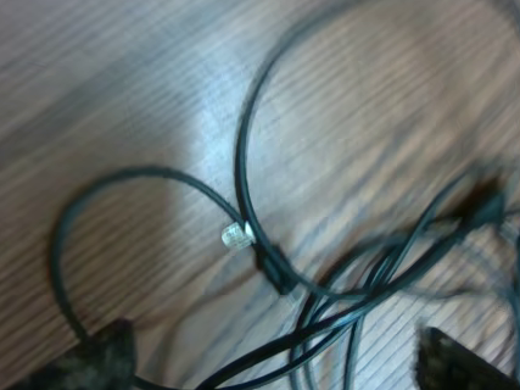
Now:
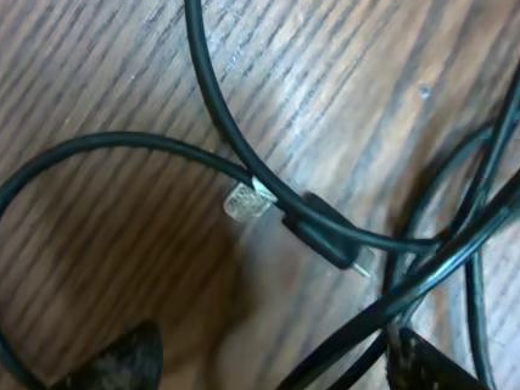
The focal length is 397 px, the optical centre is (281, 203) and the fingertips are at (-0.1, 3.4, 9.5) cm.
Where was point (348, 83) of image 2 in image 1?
[318, 186]
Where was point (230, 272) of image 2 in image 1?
[209, 277]
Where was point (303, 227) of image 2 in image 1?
[266, 261]
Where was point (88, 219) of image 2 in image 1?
[138, 215]
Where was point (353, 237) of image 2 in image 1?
[295, 276]
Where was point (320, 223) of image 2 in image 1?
[277, 262]
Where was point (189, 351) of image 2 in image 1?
[166, 317]
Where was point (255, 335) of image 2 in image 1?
[210, 323]
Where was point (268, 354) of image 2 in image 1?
[214, 339]
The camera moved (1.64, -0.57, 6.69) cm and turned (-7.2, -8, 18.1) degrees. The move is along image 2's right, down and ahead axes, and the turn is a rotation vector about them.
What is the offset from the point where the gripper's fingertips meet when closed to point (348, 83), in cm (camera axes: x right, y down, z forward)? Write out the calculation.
In image 1: (318, 186)
Lens distortion: small
With the camera's turn undone = (318, 186) rotated by (7.2, 8, -18.1) degrees = (360, 115)
Parallax in y = 115 - 83 = 32 px
Pixels from centre = 115 - 203 = -88 px
Depth = (focal length * move down - pixels from centre * move ahead) / parallax = (397 * (-0.57) - (-88) * 6.69) / 32 = (-226.29 - (-588.72)) / 32 = 362.43 / 32 = 11.3 cm
Right of the camera = (x - centre x) * depth / focal length = (348 - 281) * 11.3 / 397 = 1.9 cm
Down from the camera = (y - centre y) * depth / focal length = (83 - 203) * 11.3 / 397 = -3.4 cm
From the fingertips = (right, down, depth) - fingertips = (1.9, -3.4, 11.3) - (-0.1, 3.4, 9.5) = (2.0, -6.8, 1.8) cm
Would closing now pinch that exact spot? no
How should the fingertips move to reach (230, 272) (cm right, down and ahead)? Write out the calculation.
In image 1: (209, 277)
Lens distortion: small
With the camera's turn undone = (209, 277) rotated by (7.2, 8, -18.1) degrees = (283, 236)
Parallax in x = 283 - 230 = 53 px
Pixels from centre = 283 - 281 = 2 px
Depth = (focal length * move right - pixels from centre * move ahead) / parallax = (397 * 1.64 - 2 * 6.69) / 53 = (651.08 - 13.38) / 53 = 637.7 / 53 = 12.0 cm
Right of the camera = (x - centre x) * depth / focal length = (230 - 281) * 12.0 / 397 = -1.5 cm
Down from the camera = (y - centre y) * depth / focal length = (272 - 203) * 12.0 / 397 = 2.1 cm
From the fingertips = (right, down, depth) - fingertips = (-1.5, 2.1, 12.0) - (-0.1, 3.4, 9.5) = (-1.4, -1.3, 2.5) cm
Would closing now pinch that exact spot? no
